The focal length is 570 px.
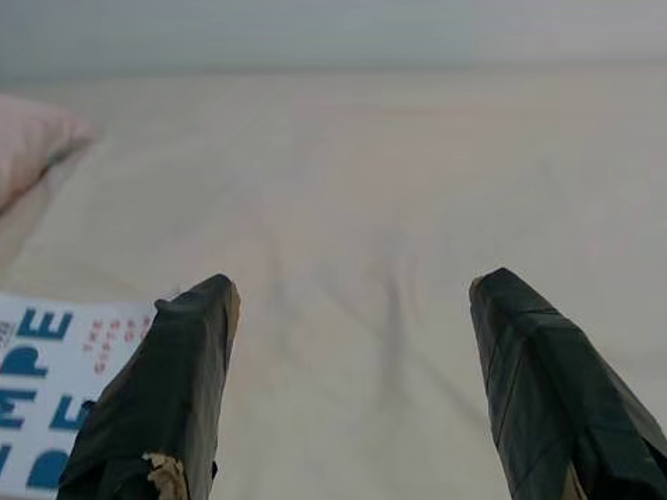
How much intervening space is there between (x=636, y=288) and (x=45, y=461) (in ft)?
1.517

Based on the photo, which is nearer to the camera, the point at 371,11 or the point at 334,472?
the point at 334,472

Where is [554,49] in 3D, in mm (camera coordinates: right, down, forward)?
(320, -292, 828)

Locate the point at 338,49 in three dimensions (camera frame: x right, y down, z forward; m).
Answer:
(0.007, -0.305, 0.847)

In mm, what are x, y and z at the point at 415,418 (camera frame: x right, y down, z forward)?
(54, 112, 386)

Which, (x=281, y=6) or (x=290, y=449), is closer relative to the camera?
(x=290, y=449)

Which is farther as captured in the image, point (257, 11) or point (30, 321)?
point (257, 11)

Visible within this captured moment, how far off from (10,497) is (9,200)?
38.3cm

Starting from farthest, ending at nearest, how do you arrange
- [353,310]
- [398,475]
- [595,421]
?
[353,310] > [398,475] > [595,421]

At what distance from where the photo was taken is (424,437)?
1.230 ft

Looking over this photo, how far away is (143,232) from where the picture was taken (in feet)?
1.835

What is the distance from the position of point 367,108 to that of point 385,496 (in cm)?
54.5

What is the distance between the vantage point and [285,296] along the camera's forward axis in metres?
0.479

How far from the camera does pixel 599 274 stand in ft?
1.609

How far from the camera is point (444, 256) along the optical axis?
512 mm

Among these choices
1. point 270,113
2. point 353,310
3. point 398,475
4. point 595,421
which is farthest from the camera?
point 270,113

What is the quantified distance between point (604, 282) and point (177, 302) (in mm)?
462

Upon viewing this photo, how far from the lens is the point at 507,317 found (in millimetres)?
89

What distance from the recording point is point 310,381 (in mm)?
411

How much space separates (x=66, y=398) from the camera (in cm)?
39.0

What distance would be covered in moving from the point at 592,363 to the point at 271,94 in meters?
0.783

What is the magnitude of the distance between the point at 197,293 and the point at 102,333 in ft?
1.239

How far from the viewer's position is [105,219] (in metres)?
0.582
